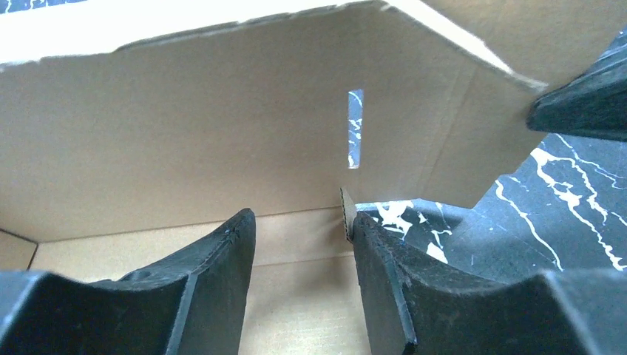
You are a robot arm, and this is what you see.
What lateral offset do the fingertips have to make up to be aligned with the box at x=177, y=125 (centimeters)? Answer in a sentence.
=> In the left-right direction, the box is displaced from the claw by 4 cm to the left.
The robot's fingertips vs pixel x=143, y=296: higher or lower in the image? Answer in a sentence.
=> In the image, the robot's fingertips appear higher than pixel x=143, y=296.
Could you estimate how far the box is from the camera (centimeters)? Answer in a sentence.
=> The camera is separated from the box by 11 cm.
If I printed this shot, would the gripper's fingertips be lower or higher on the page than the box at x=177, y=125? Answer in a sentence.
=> In the shot, the gripper's fingertips appear lower than the box at x=177, y=125.
